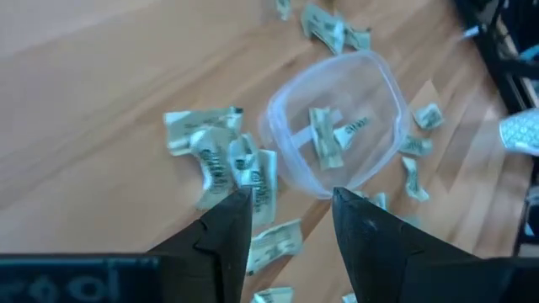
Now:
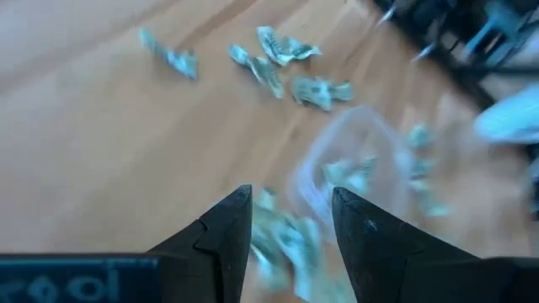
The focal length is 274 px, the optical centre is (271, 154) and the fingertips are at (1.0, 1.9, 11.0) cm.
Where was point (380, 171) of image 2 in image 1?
[371, 133]
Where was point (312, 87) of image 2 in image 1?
[326, 22]
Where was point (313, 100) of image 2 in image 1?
[323, 38]
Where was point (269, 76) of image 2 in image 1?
out of view
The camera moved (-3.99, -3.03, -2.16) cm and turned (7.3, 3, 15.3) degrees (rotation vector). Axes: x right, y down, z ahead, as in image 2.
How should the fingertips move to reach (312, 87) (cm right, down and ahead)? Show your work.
Match in image 1: (326, 22)
Lens distortion: small
Without the rotation = (326, 22) rotated by (-7.3, -3, -15.3) degrees = (279, 56)
Parallax in x = 279 - 312 = -33 px
Pixels from centre = 279 - 271 = 8 px
Depth = (focal length × move right - pixels from centre × move ahead) / parallax = (274 × (-3.99) - 8 × (-2.16)) / (-33) = (-1093.26 - (-17.28)) / (-33) = -1075.98 / (-33) = 32.6 cm
Right of the camera = (x - centre x) × depth / focal length = (312 - 271) × 32.6 / 274 = 4.9 cm
Down from the camera = (y - centre y) × depth / focal length = (87 - 154) × 32.6 / 274 = -8.0 cm
From the fingertips = (right, down, depth) - fingertips = (4.9, -8.0, 32.6) - (1.0, 1.9, 11.0) = (3.9, -9.9, 21.6) cm
Is that point where the fingertips would close? no
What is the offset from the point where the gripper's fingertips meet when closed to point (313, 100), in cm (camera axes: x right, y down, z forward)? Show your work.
Match in image 1: (323, 38)
Lens distortion: small
Without the rotation = (323, 38) rotated by (-7.3, -3, -15.3) degrees = (280, 70)
Parallax in x = 280 - 313 = -33 px
Pixels from centre = 280 - 271 = 9 px
Depth = (focal length × move right - pixels from centre × move ahead) / parallax = (274 × (-3.99) - 9 × (-2.16)) / (-33) = (-1093.26 - (-19.44)) / (-33) = -1073.82 / (-33) = 32.5 cm
Right of the camera = (x - centre x) × depth / focal length = (313 - 271) × 32.5 / 274 = 5.0 cm
Down from the camera = (y - centre y) × depth / focal length = (100 - 154) × 32.5 / 274 = -6.4 cm
From the fingertips = (right, down, depth) - fingertips = (5.0, -6.4, 32.5) - (1.0, 1.9, 11.0) = (4.0, -8.3, 21.5) cm
Is that point where the fingertips would close? no
